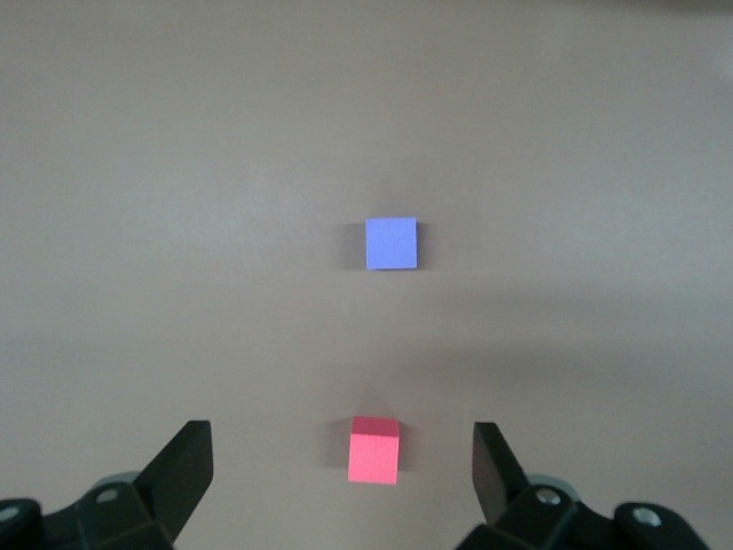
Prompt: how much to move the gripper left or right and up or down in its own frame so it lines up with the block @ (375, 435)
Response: right: 1.6 cm; down: 16.6 cm

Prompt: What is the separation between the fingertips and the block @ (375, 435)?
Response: 41.0 cm

